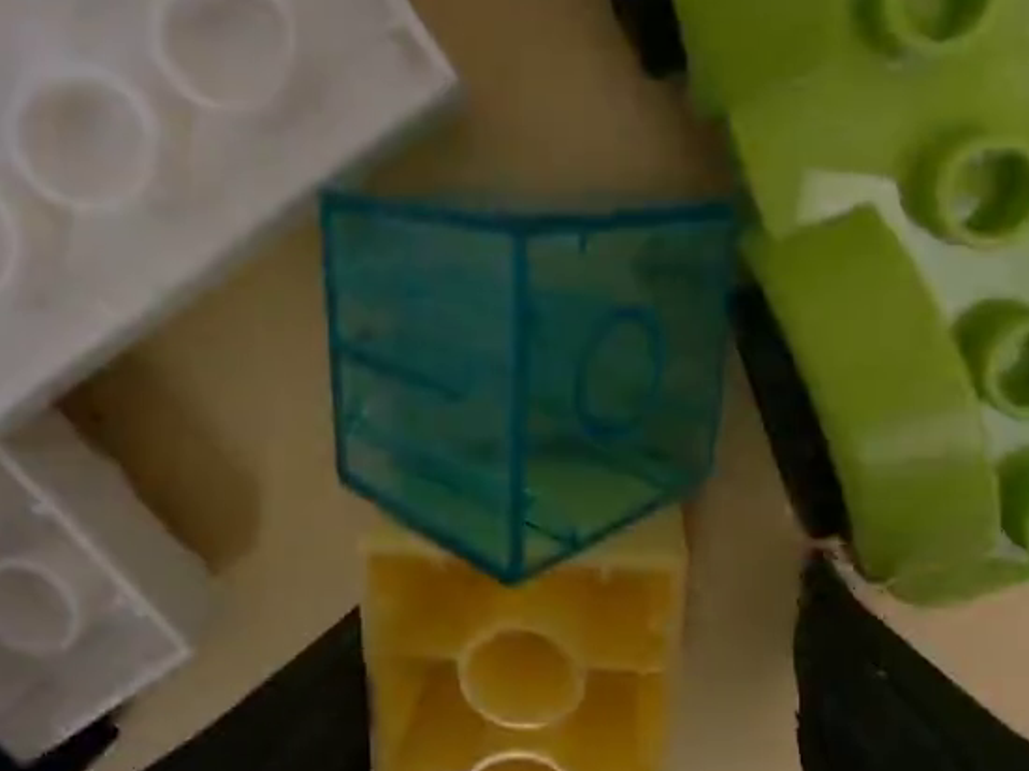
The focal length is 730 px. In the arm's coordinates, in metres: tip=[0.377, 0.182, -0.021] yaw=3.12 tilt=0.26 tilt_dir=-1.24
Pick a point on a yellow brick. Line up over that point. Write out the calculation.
Yellow brick: pixel (524, 685)
Going straight down, the gripper lands at: (603, 622)
Error right in the picture ≈ -0.006 m
Error up in the picture ≈ 0.005 m, ignoring height (the point only appears below the landing spot because of the viewpoint)
Picture right, in the arm's axes = (cos(yaw), sin(yaw)) = (cos(3.12), sin(3.12)) = (-1.000, 0.022)
Picture up, in the arm's axes = (-sin(yaw), cos(yaw)) = (-0.022, -1.000)
Move = error right * picture right + error up * picture up = -0.006 * (-1.000, 0.022) + 0.005 * (-0.022, -1.000) = (0.006, -0.005) m
Goal = tip + move = (0.377, 0.182) + (0.006, -0.005) = (0.383, 0.177) m
Length of the move = sqrt(0.006^2 + (-0.005)^2) = 0.008 m
Lined up to begin with (within 0.02 m)? 0.008 < 0.02, so yes
